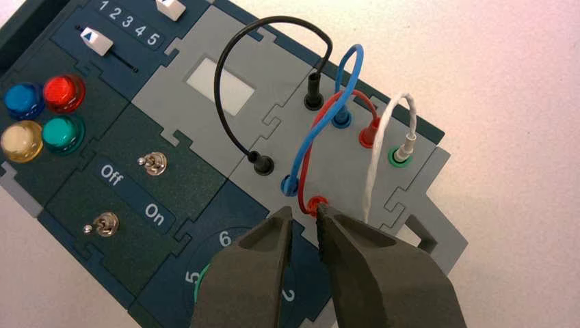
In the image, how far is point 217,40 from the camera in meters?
0.218

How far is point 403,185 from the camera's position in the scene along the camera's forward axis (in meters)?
0.183

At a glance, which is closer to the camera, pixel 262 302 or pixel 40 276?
pixel 262 302

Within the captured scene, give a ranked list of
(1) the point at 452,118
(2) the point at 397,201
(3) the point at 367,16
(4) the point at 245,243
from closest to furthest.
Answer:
(4) the point at 245,243
(2) the point at 397,201
(1) the point at 452,118
(3) the point at 367,16

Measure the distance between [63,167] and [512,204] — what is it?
366mm

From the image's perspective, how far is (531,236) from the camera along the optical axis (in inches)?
9.66

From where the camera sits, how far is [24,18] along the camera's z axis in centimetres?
24.7

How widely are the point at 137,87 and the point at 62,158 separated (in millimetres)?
77

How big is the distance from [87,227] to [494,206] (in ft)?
1.036

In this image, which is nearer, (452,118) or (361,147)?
(361,147)

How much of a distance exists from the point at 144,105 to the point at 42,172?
9.2 cm

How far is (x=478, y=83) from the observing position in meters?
0.274

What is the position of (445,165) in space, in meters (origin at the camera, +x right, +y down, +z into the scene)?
(0.146, 0.000, 0.264)

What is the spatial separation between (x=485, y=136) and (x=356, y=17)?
173mm

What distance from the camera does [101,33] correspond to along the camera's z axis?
23.3 cm

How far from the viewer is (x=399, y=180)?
0.603ft

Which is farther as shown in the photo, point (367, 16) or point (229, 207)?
point (367, 16)

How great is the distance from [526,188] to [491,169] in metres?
0.032

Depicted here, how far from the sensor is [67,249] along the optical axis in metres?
0.203

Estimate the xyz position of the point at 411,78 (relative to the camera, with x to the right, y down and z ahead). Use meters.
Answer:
(0.122, -0.085, 0.282)

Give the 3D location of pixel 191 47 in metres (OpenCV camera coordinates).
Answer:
(-0.071, -0.090, 0.220)

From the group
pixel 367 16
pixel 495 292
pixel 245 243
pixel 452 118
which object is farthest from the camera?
pixel 367 16

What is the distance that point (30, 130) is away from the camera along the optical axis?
0.712 ft
